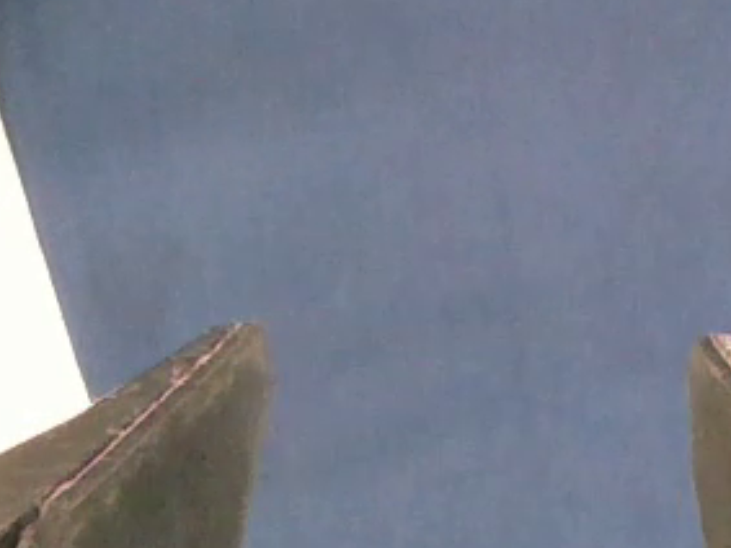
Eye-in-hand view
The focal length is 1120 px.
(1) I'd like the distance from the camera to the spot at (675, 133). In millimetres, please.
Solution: Around 244 mm.
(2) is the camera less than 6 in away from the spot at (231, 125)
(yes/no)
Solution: No.
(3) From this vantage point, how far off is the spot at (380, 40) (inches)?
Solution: Around 9.2 in.
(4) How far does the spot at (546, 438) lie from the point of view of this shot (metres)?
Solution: Around 0.264 m.
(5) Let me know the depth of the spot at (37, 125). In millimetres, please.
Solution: Around 237 mm.
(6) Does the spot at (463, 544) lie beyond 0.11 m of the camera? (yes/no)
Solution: Yes.
